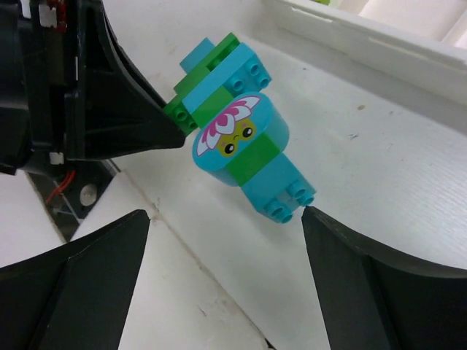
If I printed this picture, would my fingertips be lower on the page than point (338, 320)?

no

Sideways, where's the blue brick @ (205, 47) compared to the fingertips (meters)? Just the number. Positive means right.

-0.018

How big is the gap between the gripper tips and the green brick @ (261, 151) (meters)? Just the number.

0.044

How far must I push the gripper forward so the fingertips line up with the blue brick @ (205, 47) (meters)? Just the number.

0.147

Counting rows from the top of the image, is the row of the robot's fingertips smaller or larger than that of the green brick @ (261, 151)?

larger

